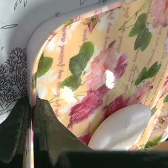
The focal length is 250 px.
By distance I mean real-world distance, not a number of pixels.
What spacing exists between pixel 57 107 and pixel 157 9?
101 mm

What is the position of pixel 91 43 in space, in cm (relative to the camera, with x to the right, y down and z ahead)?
(0.4, -2.6, 15.8)

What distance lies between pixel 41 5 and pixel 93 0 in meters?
0.036

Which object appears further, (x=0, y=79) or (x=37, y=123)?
(x=0, y=79)

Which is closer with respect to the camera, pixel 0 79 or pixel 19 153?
pixel 19 153

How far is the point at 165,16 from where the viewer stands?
20.5cm

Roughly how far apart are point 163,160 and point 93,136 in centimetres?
19.5

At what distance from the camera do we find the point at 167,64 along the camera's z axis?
0.862 feet

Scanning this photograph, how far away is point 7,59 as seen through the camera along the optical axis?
12.2 centimetres

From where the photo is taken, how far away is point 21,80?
0.450ft

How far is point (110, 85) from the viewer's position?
20.4cm

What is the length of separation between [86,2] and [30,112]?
68 millimetres

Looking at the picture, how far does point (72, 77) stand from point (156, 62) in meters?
0.106

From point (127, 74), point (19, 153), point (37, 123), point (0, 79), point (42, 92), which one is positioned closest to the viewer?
point (19, 153)

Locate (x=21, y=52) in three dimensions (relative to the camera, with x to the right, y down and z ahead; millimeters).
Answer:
(-33, -16, 125)

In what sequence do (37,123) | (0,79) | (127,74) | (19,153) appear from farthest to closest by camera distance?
1. (127,74)
2. (0,79)
3. (37,123)
4. (19,153)

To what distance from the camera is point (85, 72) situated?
0.171 m

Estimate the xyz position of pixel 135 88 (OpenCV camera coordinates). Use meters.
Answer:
(0.045, 0.004, 0.239)

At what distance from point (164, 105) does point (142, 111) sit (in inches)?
3.41

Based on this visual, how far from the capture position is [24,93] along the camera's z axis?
145 mm

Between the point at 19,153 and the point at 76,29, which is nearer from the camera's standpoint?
the point at 19,153

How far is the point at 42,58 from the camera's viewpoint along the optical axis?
135mm

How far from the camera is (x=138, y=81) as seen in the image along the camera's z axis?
0.774 feet
